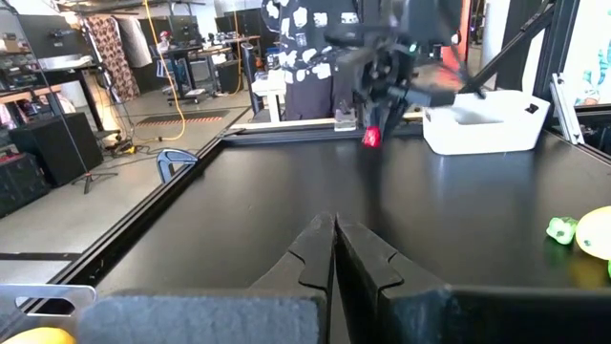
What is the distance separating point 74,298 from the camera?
0.763 feet

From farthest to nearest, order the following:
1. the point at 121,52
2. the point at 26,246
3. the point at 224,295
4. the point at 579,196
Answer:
the point at 121,52 > the point at 26,246 > the point at 579,196 > the point at 224,295

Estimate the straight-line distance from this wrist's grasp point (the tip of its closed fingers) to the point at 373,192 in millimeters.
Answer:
378

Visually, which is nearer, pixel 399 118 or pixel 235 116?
pixel 399 118

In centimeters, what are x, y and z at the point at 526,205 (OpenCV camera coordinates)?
(28.5, 4.0, 39.8)

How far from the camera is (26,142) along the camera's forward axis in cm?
270.9

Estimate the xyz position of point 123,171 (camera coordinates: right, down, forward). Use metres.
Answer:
(-1.812, -0.033, 3.027)

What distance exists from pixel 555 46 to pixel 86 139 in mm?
3761

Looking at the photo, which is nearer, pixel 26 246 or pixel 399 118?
pixel 399 118

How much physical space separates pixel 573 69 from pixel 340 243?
2.449ft

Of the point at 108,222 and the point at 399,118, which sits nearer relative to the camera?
the point at 399,118

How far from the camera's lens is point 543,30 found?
0.586 m

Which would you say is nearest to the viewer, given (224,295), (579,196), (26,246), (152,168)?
(224,295)

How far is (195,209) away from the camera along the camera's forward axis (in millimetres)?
489

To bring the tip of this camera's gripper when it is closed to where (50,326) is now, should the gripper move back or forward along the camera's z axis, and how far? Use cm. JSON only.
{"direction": "forward", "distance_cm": 14.4}

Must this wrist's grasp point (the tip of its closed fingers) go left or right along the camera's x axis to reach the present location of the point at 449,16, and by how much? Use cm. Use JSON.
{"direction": "right", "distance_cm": 13.4}

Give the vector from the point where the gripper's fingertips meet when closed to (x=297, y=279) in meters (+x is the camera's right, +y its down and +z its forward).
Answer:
(-0.012, 0.002, -0.048)

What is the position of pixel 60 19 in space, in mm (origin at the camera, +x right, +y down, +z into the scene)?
(-2600, -1633, 3223)

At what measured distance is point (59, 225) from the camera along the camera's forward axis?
217.3 centimetres

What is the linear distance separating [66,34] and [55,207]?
79.31 inches

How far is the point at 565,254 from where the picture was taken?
0.316 m

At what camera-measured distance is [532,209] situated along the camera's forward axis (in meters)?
0.391

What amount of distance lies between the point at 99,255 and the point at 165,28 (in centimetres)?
452.6

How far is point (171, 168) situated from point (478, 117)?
659 millimetres

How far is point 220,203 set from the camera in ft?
1.637

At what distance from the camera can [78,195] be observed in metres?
2.628

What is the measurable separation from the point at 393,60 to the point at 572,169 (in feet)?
1.118
